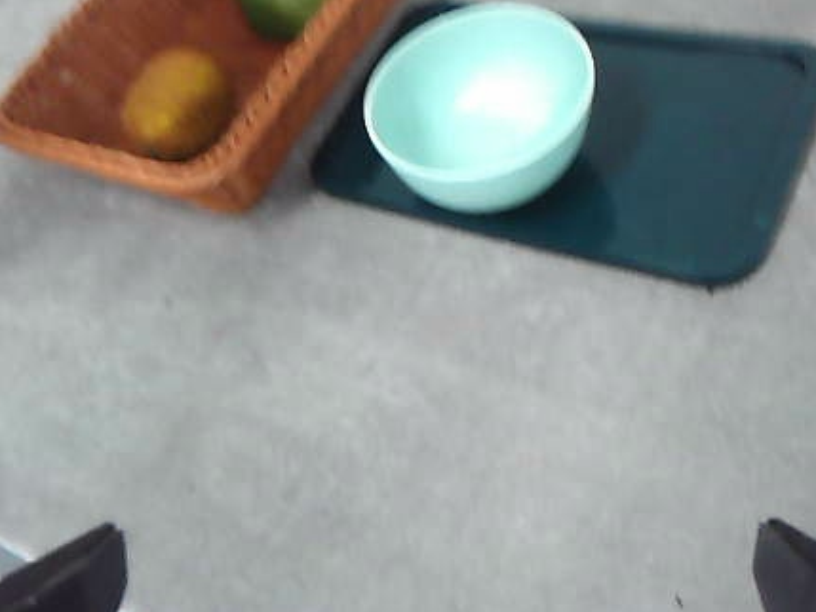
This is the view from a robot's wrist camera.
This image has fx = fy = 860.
- To reach the dark teal plate at (x=676, y=192), which way would the mint-green bowl at (x=482, y=97) need to slide across the image, right or left?
= right
- Estimate the width of the mint-green bowl at (x=482, y=97): is it below 20 centimeters? (Y/N)
= Y
- Which way, up or down in the image, would the dark teal plate at (x=676, y=192) have to slide to end up at the mint-green bowl at (x=482, y=97)?
= up
